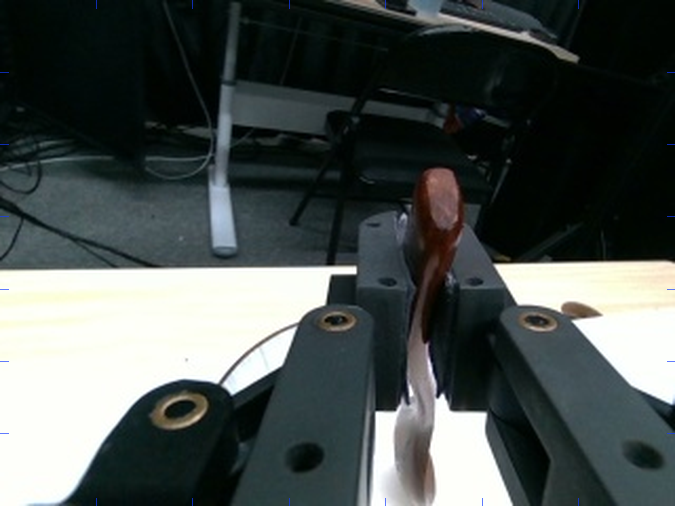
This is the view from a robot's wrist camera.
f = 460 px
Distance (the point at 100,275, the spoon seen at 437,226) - 12.1 in
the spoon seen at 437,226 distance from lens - 3.3 in
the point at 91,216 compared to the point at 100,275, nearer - the point at 100,275
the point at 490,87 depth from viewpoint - 37.2 in
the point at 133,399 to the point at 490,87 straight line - 36.6 in
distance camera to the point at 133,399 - 9.2 in
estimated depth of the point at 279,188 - 69.7 in
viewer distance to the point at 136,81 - 56.4 in
